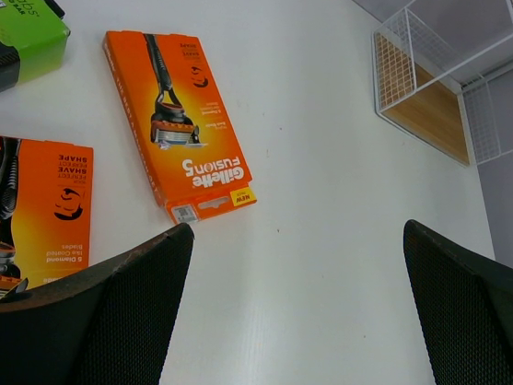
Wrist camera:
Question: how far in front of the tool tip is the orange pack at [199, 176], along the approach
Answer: 151 mm

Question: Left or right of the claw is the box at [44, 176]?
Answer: left

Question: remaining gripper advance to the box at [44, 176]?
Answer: 97 mm

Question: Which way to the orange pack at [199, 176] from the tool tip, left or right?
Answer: left

